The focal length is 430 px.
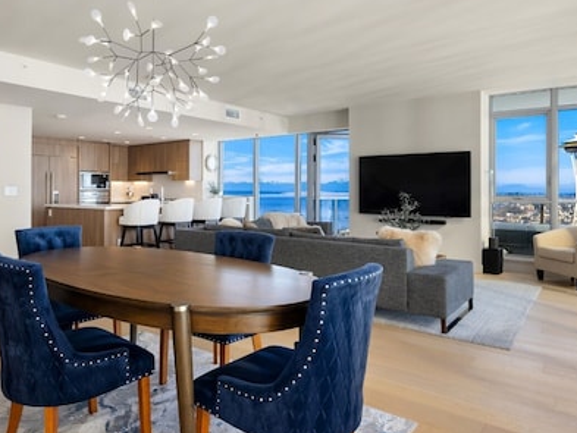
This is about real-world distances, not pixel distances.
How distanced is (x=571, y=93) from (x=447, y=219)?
2419 millimetres

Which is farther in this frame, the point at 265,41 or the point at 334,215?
the point at 334,215

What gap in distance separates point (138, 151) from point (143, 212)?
369 cm

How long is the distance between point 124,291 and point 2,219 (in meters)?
4.45

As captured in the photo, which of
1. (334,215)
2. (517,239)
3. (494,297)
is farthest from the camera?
(334,215)

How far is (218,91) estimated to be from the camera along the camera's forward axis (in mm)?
6275

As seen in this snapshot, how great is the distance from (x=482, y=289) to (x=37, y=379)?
16.5 ft

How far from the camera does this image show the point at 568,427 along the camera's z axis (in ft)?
7.98

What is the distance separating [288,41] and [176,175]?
5.70 m

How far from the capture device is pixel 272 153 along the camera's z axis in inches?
379

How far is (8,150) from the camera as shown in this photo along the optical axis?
16.6 ft

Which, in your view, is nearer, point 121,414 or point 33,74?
point 121,414

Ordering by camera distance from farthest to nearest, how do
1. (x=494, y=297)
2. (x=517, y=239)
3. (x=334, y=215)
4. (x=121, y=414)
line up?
(x=334, y=215) → (x=517, y=239) → (x=494, y=297) → (x=121, y=414)

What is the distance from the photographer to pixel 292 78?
5.74m

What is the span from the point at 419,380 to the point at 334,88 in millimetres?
4524

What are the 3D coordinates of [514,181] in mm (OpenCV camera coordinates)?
(3343, -552, 7111)

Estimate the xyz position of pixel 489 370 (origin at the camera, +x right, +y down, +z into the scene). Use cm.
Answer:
(129, 101, 311)

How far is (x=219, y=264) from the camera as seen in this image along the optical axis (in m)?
2.47

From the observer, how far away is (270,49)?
4.48m

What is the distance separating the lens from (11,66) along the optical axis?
162 inches

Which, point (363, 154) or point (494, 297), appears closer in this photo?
point (494, 297)

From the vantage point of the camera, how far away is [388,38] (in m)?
4.33

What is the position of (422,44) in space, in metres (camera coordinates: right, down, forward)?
(1.31, -1.74, 4.54)
